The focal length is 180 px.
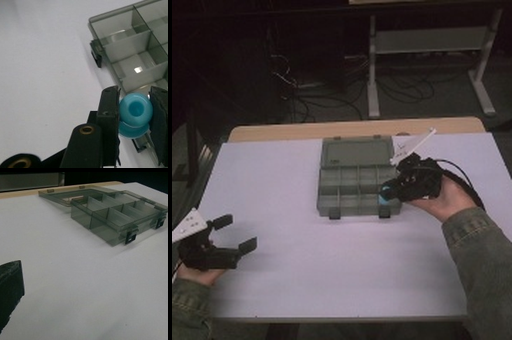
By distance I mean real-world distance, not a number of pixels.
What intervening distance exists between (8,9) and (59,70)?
0.511ft

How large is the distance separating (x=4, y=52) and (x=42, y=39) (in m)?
0.06

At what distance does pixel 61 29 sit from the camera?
0.29 meters

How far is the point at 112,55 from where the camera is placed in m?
0.23

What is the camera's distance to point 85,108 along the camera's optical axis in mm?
229

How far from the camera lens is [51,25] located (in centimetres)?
30.1

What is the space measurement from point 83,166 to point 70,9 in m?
0.30

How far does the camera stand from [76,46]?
0.899 ft

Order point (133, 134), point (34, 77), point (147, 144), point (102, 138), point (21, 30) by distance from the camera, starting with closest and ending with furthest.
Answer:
1. point (102, 138)
2. point (133, 134)
3. point (147, 144)
4. point (34, 77)
5. point (21, 30)

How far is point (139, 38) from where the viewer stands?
0.22 m

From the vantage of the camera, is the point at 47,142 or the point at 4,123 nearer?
the point at 47,142

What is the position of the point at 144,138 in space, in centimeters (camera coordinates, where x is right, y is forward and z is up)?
(5.8, 16.8, -5.3)

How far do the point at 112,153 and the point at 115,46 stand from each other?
16.6 cm

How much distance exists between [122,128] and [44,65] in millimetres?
197

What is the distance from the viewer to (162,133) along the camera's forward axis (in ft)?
0.24

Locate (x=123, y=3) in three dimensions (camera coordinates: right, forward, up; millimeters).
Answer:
(65, 298, 135)

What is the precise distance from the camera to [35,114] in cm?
23.8

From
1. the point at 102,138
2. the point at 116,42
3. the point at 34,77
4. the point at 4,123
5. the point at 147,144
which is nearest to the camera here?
the point at 102,138

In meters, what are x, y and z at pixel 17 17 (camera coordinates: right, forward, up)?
(-0.105, 0.321, 0.109)

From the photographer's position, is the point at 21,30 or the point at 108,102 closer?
the point at 108,102

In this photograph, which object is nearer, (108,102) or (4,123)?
(108,102)

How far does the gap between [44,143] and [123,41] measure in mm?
150

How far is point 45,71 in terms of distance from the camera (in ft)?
0.87
